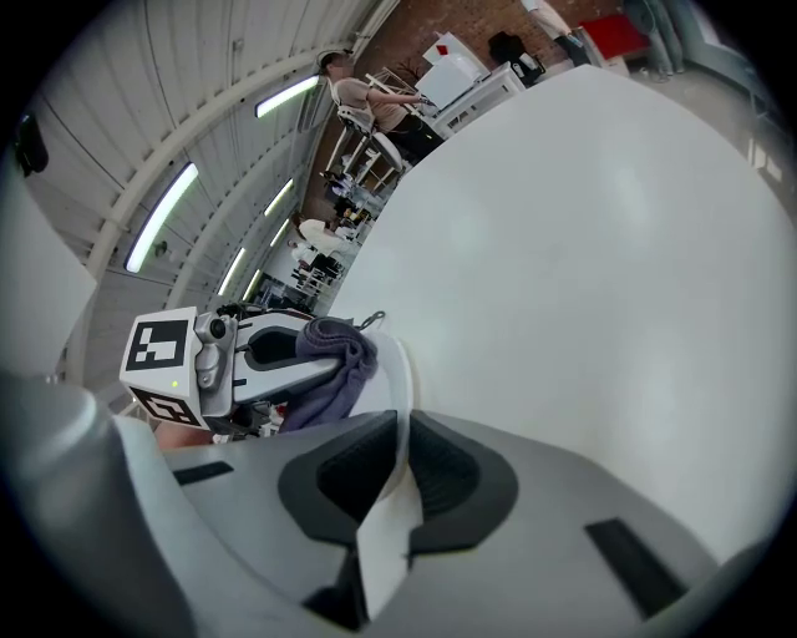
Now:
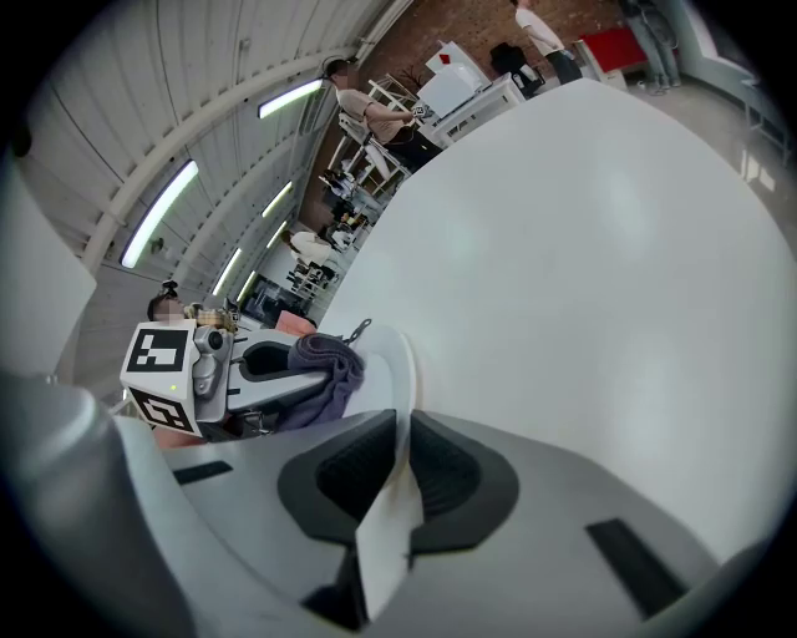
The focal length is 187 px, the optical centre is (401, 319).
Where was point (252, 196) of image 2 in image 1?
[253, 195]
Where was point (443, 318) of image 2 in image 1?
[447, 312]
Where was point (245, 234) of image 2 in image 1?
[249, 234]
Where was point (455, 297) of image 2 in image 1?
[459, 290]
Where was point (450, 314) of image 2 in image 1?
[454, 308]
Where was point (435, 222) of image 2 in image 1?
[437, 214]
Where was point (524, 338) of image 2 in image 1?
[531, 332]
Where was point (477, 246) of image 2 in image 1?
[481, 237]
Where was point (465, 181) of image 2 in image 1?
[467, 171]
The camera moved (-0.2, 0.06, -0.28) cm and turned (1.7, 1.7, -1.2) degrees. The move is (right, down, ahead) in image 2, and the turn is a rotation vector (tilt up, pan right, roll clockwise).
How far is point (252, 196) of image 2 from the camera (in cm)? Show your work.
Same point in image 1: (253, 195)
Lens distortion: too large to triangulate
Estimated depth ≈ 297.6 cm
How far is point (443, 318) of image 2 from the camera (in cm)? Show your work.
Same point in image 1: (447, 312)
Lens distortion: small
Corrected for the turn = (447, 312) rotated by (-1.7, -1.7, 1.2) degrees = (441, 318)
Disparity in x = 441 - 443 = -2 px, too small to triangulate
Estimated depth ≈ 15.0 cm
